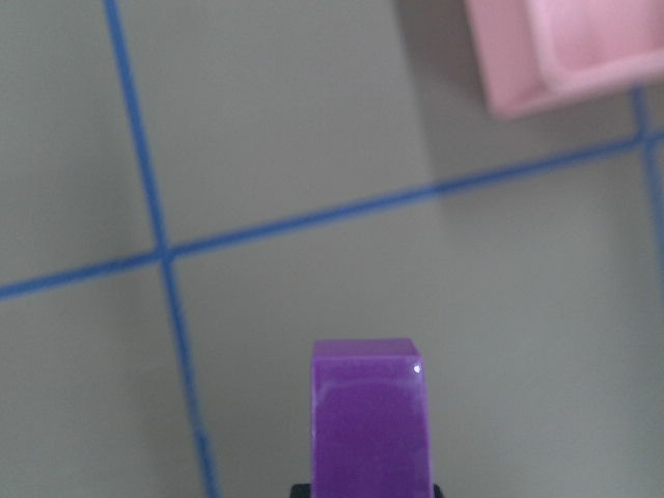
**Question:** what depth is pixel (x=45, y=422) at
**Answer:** roughly 37.2 cm

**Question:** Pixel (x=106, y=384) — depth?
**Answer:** roughly 37.5 cm

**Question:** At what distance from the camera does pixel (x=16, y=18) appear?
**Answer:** roughly 36.9 cm

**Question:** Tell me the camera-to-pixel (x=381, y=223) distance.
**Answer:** roughly 39.0 cm

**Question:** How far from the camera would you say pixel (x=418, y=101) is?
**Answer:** roughly 39.0 cm

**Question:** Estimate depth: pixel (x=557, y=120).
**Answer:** roughly 39.6 cm

